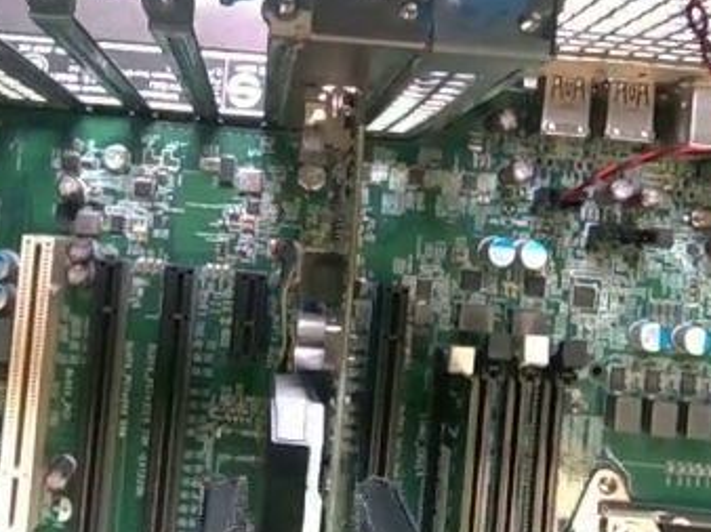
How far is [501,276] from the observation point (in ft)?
0.834

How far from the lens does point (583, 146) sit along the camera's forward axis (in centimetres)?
25.4

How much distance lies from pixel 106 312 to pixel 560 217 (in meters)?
0.136

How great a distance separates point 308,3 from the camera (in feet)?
0.446

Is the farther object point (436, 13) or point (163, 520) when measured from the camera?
point (163, 520)

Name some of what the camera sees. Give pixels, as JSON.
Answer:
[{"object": "gpu", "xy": [299, 423]}]

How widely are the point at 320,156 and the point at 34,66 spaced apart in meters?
0.084

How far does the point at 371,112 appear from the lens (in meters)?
0.203

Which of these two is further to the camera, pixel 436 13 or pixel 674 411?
pixel 674 411

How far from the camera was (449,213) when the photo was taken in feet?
0.827

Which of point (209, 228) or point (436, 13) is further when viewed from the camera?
point (209, 228)

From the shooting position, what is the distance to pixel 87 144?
239mm

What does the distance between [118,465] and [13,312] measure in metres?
0.055

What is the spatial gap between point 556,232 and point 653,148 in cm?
3.7

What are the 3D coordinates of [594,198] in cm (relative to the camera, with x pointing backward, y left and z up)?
(-25.5, -6.9, 2.0)

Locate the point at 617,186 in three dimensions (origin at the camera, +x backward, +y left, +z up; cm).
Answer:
(-24.5, -7.3, 2.3)

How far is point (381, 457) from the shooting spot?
24.7cm

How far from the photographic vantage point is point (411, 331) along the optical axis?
25.1 centimetres
